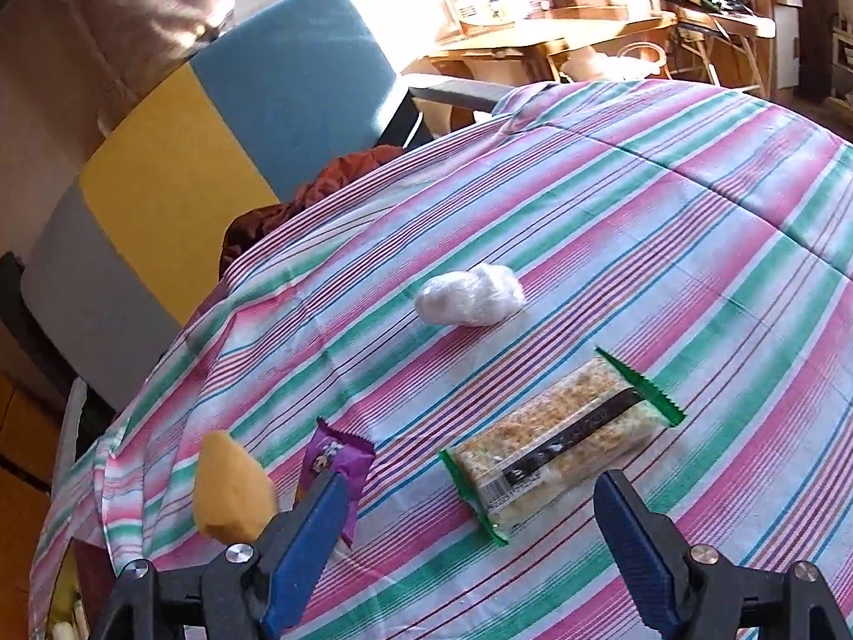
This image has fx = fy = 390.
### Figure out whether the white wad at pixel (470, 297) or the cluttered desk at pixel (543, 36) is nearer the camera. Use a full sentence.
Comparing the cluttered desk at pixel (543, 36) with the white wad at pixel (470, 297), the nearer to the camera is the white wad.

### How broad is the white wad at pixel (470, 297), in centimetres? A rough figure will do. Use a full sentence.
The white wad at pixel (470, 297) is roughly 4 cm across.

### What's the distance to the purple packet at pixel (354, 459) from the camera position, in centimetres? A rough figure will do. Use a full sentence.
The distance between the lens and the purple packet at pixel (354, 459) is 20 cm.

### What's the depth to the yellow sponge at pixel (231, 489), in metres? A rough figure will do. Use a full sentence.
The z-distance from the camera to the yellow sponge at pixel (231, 489) is 0.18 m.

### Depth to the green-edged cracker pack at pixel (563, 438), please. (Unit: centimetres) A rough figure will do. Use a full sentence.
The estimated depth of the green-edged cracker pack at pixel (563, 438) from the camera is 17 cm.

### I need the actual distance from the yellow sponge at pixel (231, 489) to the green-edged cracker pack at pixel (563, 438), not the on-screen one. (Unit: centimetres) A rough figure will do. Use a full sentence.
Taking depth into account, the yellow sponge at pixel (231, 489) and the green-edged cracker pack at pixel (563, 438) are 18 cm apart.

